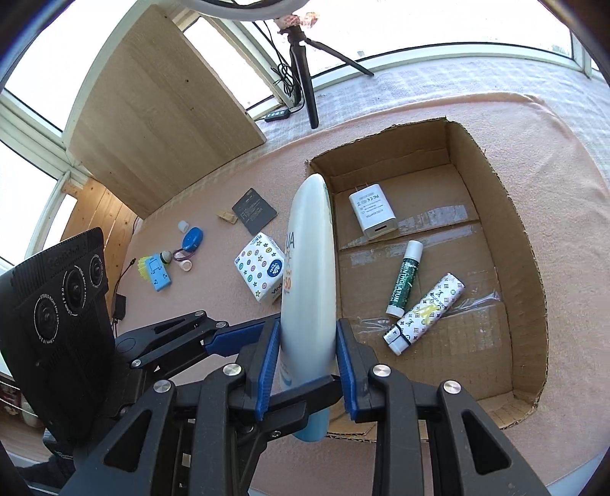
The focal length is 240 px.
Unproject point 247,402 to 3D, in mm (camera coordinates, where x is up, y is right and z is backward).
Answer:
(-45, -19, -66)

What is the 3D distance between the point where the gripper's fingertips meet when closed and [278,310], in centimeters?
14.2

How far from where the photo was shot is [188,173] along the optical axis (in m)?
0.499

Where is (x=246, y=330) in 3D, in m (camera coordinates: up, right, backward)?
(-0.040, -0.037, -0.136)

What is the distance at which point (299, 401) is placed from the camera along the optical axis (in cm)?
8.7

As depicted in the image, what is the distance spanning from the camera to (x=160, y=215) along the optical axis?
58.3cm

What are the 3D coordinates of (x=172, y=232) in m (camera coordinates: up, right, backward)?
(0.076, -0.318, -0.490)

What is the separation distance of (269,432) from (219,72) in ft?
2.071

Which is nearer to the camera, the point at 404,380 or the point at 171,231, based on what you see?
the point at 404,380

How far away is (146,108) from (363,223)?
0.510 meters

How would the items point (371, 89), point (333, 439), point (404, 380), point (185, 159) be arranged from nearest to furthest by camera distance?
1. point (404, 380)
2. point (333, 439)
3. point (371, 89)
4. point (185, 159)

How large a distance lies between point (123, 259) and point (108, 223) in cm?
14.6

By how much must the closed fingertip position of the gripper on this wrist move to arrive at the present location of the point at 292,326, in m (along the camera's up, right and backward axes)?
(0.009, -0.007, 0.026)

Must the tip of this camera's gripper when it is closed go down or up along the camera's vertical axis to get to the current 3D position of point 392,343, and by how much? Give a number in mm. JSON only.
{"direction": "down", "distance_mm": 27}

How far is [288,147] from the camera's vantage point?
372mm

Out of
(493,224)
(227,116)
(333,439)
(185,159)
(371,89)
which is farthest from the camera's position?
(185,159)

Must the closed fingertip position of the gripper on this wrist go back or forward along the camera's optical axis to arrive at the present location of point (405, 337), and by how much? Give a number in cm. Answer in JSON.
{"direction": "forward", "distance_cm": 4.2}

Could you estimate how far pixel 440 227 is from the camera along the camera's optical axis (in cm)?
20.1

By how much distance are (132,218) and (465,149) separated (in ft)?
3.172

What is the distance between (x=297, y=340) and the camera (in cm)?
10.1

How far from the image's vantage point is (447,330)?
16.8cm

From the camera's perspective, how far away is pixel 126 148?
16.45 inches

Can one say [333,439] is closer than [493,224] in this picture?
No

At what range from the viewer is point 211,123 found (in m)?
0.383

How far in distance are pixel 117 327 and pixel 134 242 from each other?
296 millimetres

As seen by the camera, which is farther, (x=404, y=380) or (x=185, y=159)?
(x=185, y=159)

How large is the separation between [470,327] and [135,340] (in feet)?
0.834
